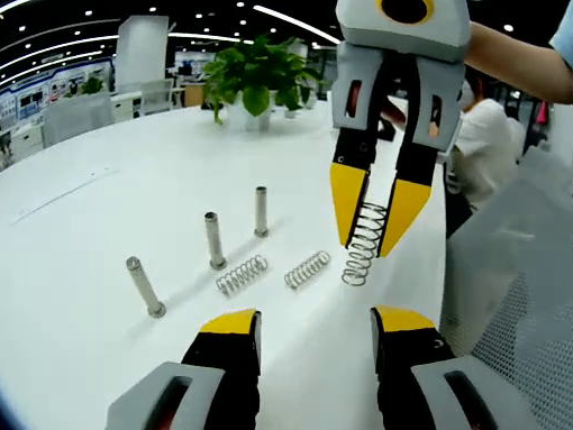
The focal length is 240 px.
Which sits in front relative to the camera, the point at (466, 191) or the held spring at (364, 245)? Answer in a sentence.
Of the two, the point at (466, 191) and the held spring at (364, 245), the one nearest the camera is the held spring at (364, 245).
In this image, which is closer: the point at (348, 311) or the point at (333, 188)? Answer in a sentence.
Between the point at (348, 311) and the point at (333, 188), the one closer to the camera is the point at (333, 188).
Find the real distance, not the image one, between the held spring at (364, 245) and the point at (348, 311). Report lengths in m. Answer in a sentence.
The distance of the held spring at (364, 245) from the point at (348, 311) is about 0.087 m.
